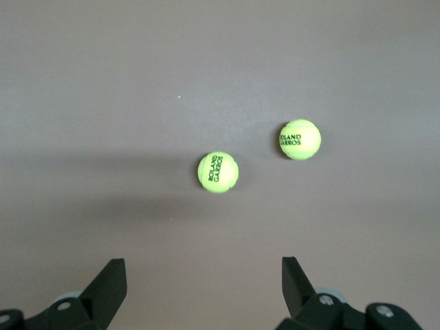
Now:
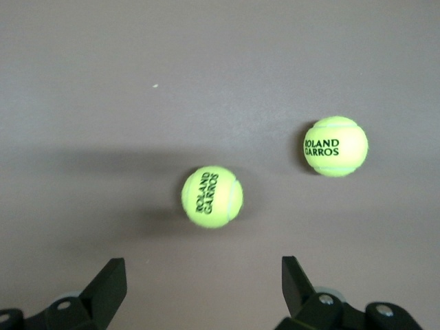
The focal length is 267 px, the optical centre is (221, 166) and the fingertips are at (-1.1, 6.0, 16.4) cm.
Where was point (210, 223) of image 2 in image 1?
[217, 188]
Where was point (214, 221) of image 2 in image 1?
[220, 187]
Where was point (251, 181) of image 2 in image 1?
[243, 162]
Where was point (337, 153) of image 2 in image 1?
[300, 143]
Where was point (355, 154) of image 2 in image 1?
[312, 144]
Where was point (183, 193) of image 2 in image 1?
[199, 169]
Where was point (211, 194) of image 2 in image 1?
[218, 169]
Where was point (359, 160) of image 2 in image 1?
[315, 148]
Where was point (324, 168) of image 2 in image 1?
[292, 153]
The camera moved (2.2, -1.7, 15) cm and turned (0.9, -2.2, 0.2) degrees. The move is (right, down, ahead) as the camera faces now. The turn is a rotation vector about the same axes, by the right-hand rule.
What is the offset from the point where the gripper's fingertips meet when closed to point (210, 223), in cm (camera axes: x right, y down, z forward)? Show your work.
In image 1: (217, 188)
Lens distortion: small
Corrected for the turn = (217, 188) rotated by (-0.9, 2.2, -0.2) degrees = (227, 192)
Parallax in y = 192 − 223 = -31 px
Pixels from centre = 192 − 166 = 26 px
Depth = (focal length × move down − pixels from centre × move ahead) ÷ parallax = (267 × (-1.7) − 26 × 15) ÷ (-31) = (-453.9 − 390) ÷ (-31) = -843.9 ÷ (-31) = 27.2 cm
Right of the camera = (x − centre x) × depth ÷ focal length = (210 − 221) × 27.2 ÷ 267 = -1.1 cm
Down from the camera = (y − centre y) × depth ÷ focal length = (223 − 166) × 27.2 ÷ 267 = 5.8 cm
Offset = (right, down, depth) − fingertips = (-1.1, 5.8, 27.2) − (-1.1, 6.0, 16.4) = (0.0, -0.2, 10.8) cm
If I closed now, would that point be between the fingertips? no
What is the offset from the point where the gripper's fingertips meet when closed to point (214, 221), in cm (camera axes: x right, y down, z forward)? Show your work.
In image 1: (220, 187)
Lens distortion: small
Corrected for the turn = (220, 187) rotated by (-0.9, 2.2, -0.2) degrees = (230, 191)
Parallax in y = 191 − 221 = -30 px
Pixels from centre = 191 − 166 = 25 px
Depth = (focal length × move down − pixels from centre × move ahead) ÷ parallax = (267 × (-1.7) − 25 × 15) ÷ (-30) = (-453.9 − 375) ÷ (-30) = -828.9 ÷ (-30) = 27.6 cm
Right of the camera = (x − centre x) × depth ÷ focal length = (214 − 221) × 27.6 ÷ 267 = -0.7 cm
Down from the camera = (y − centre y) × depth ÷ focal length = (221 − 166) × 27.6 ÷ 267 = 5.7 cm
Offset = (right, down, depth) − fingertips = (-0.7, 5.7, 27.6) − (-1.1, 6.0, 16.4) = (0.4, -0.3, 11.2) cm
If I closed now, would that point be between the fingertips? no
